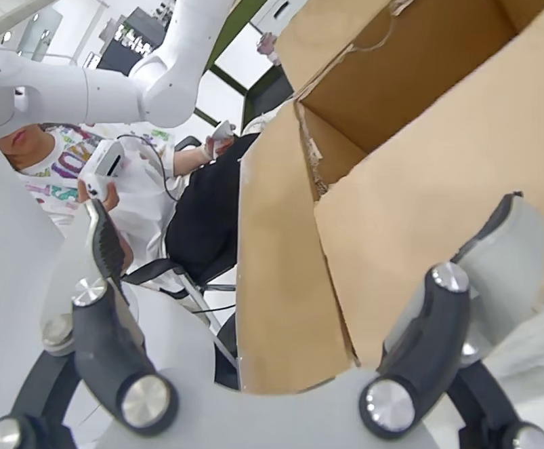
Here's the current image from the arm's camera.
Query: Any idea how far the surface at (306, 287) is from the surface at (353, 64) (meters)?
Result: ~0.257 meters
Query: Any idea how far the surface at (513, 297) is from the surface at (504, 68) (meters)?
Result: ~0.165 meters
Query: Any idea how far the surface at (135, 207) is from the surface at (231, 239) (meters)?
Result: ~0.275 meters
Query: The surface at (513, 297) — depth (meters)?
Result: ~0.076 meters
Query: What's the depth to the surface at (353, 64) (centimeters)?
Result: ~34.5 centimeters
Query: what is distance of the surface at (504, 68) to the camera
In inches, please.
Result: ~6.7 inches
